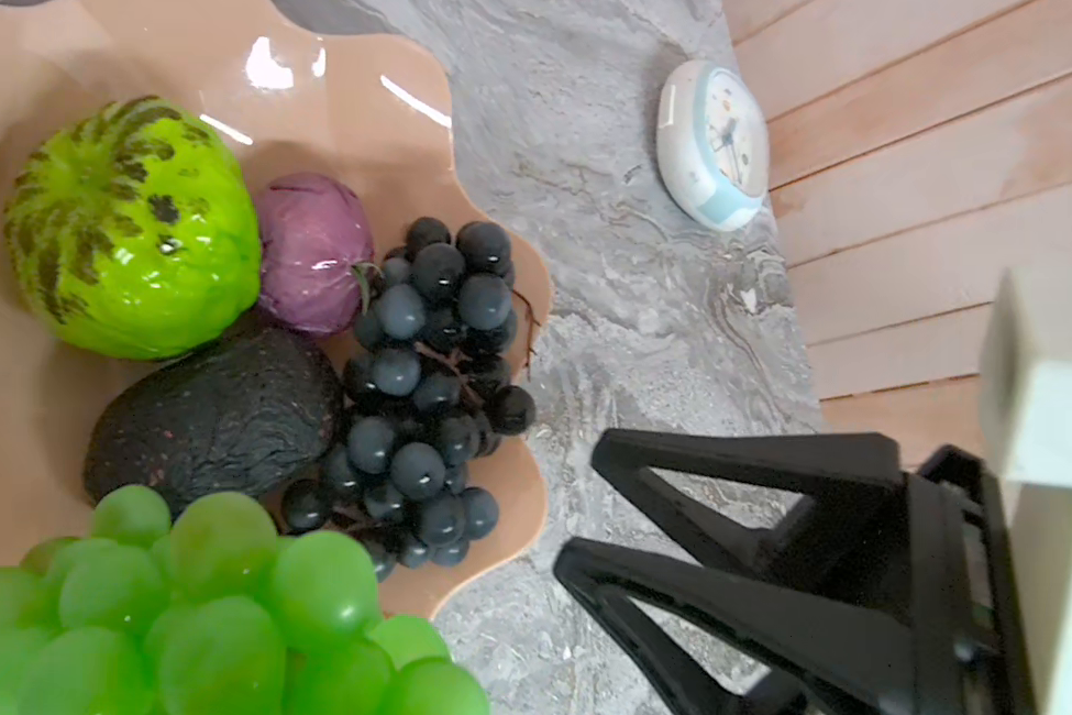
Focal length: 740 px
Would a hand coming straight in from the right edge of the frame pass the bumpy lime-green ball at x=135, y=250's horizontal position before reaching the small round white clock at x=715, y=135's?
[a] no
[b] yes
a
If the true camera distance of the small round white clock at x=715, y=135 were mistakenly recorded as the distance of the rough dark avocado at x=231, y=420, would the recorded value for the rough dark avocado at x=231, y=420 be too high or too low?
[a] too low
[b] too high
b
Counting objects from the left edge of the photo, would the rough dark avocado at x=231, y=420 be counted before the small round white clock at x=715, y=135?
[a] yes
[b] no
a
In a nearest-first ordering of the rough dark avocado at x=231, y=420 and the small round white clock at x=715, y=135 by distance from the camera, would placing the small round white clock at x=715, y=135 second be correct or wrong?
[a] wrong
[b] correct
b
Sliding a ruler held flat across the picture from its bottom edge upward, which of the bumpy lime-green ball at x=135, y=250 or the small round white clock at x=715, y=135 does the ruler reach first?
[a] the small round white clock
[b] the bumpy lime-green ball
b
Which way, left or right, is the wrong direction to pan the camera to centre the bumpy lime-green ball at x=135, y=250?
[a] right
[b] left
a
